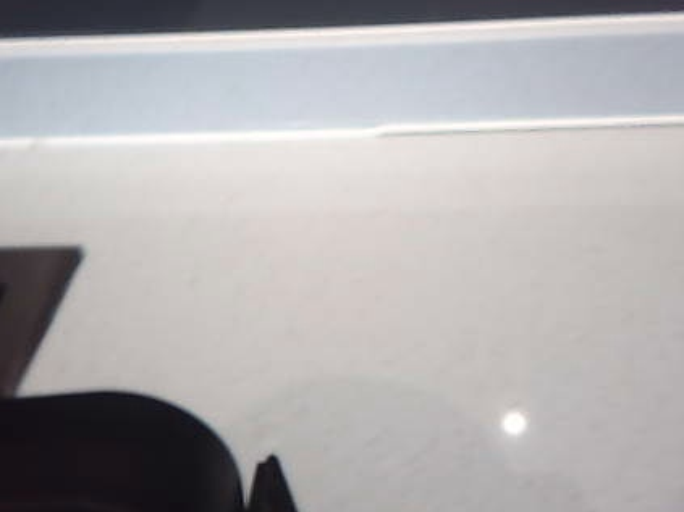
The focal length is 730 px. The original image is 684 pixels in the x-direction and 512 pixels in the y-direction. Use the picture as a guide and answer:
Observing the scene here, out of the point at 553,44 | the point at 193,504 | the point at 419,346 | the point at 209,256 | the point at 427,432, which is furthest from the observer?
the point at 553,44

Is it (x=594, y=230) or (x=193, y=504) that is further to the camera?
(x=594, y=230)

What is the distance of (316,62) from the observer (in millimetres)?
387

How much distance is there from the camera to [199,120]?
0.406 meters

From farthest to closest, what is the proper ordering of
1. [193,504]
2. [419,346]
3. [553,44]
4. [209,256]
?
1. [553,44]
2. [209,256]
3. [419,346]
4. [193,504]

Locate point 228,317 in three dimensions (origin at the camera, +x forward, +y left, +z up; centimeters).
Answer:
(29.0, 4.5, -2.4)

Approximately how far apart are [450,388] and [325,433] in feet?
0.154

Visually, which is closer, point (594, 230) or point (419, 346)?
point (419, 346)

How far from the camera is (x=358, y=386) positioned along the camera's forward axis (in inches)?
10.28

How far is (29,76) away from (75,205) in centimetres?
8.8

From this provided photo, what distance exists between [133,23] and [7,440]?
0.368m

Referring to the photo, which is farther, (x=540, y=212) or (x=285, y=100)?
(x=285, y=100)

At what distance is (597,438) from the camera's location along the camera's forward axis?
24.3 cm

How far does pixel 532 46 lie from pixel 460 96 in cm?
4.5

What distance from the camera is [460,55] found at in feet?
1.268

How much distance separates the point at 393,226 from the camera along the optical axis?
0.339m

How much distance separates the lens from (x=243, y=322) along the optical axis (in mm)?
289

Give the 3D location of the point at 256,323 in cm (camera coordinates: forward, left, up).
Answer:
(28.8, 3.3, -2.6)

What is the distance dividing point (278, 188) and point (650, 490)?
213mm

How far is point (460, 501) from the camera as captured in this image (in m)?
0.226

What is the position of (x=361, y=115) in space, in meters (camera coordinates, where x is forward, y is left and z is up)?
(0.406, -0.011, 0.078)

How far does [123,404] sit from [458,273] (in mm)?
247

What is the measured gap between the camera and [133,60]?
15.20 inches
